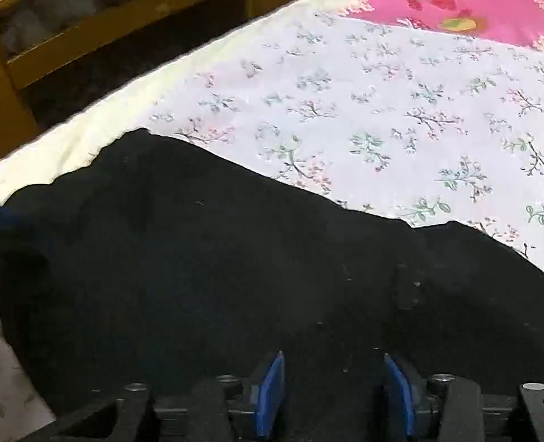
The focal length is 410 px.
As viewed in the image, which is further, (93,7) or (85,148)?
(93,7)

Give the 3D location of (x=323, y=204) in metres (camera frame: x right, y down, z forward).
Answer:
(0.033, -0.011, 0.270)

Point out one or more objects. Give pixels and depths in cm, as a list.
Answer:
- bed (504, 133): 33.2 cm

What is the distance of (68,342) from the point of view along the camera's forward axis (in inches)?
8.54

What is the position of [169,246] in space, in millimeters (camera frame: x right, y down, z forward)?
(-68, 16, 268)

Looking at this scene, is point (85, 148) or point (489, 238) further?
point (85, 148)

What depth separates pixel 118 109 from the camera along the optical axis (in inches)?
16.92

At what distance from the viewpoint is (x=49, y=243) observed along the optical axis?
256 millimetres

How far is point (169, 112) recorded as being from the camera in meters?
0.410

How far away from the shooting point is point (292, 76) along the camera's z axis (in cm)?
44.0

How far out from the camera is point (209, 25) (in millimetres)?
1053

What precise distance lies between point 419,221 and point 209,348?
0.167m

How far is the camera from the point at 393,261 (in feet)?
0.709

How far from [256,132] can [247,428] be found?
12.40 inches

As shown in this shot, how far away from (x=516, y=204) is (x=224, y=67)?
13.91 inches

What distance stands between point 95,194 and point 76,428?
9.65 inches

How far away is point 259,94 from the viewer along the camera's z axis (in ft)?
1.372

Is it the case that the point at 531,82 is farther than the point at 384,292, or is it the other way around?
the point at 531,82
